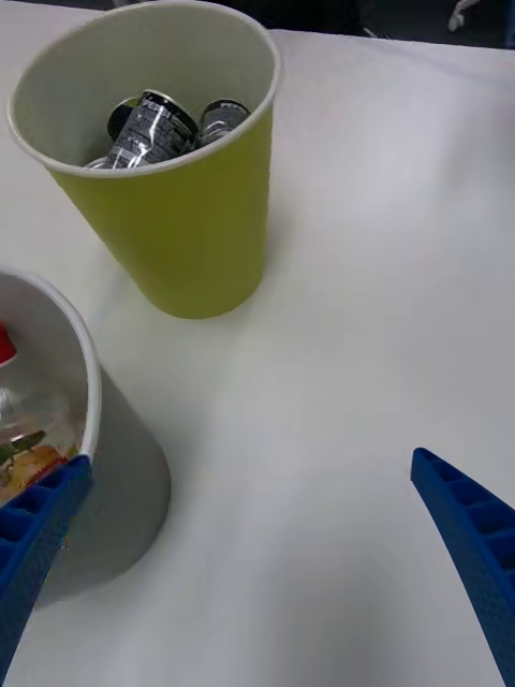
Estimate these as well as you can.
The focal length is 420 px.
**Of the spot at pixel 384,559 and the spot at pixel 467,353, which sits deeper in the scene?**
spot at pixel 467,353

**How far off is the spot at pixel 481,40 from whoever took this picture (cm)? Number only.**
186.0

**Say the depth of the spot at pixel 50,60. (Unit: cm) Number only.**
34.2

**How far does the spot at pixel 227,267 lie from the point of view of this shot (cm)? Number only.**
40.2

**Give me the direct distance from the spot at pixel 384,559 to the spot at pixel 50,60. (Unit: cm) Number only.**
50.0

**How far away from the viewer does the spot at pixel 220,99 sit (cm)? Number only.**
40.2

